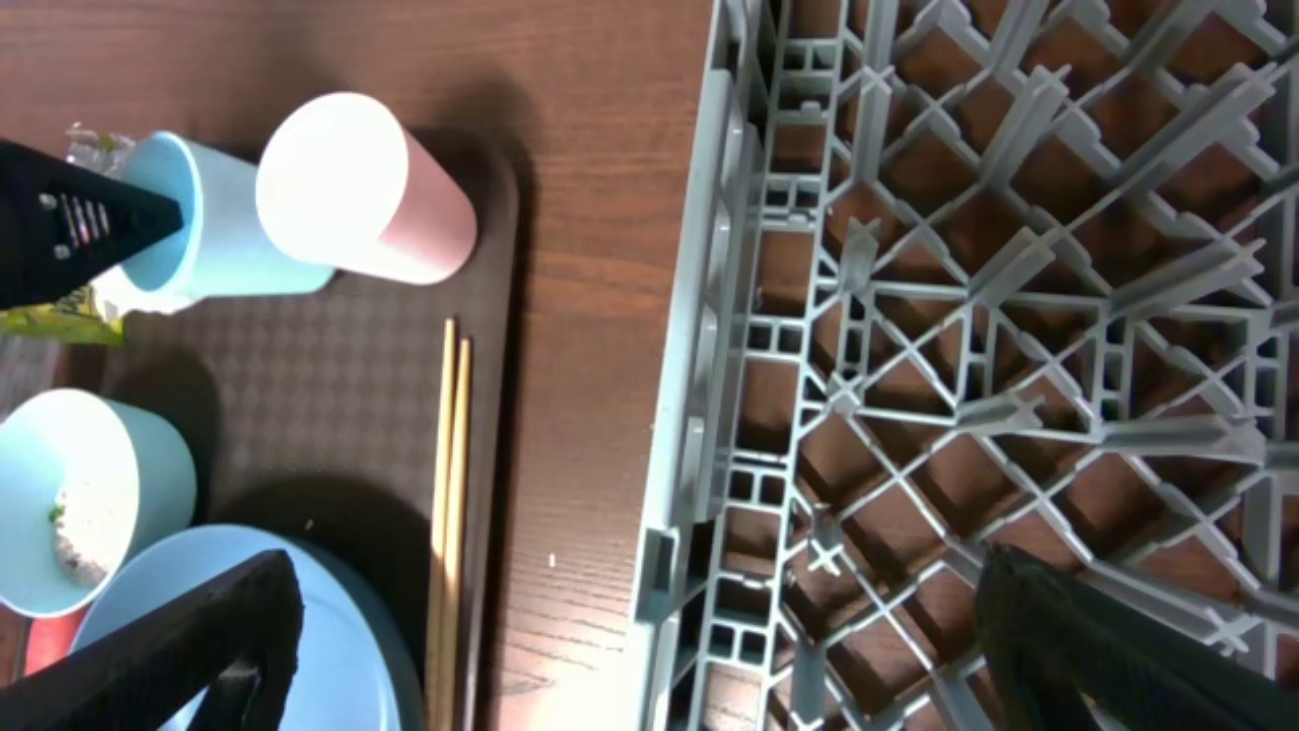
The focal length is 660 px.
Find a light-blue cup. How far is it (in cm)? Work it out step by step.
Pixel: (218, 260)
Edges: (213, 150), (231, 295)
Apparent size = √((231 - 213)² + (295 - 150)²) = 146 px
Physical size ≈ 6.9 cm
Depth = focal length · physical size / apparent size = 660 · 6.9 / 146 = 31.2 cm
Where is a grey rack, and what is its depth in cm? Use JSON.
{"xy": [786, 78], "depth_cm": 30.8}
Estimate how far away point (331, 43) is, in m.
0.40
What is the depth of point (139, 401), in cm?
40.2
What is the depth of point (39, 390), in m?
0.41
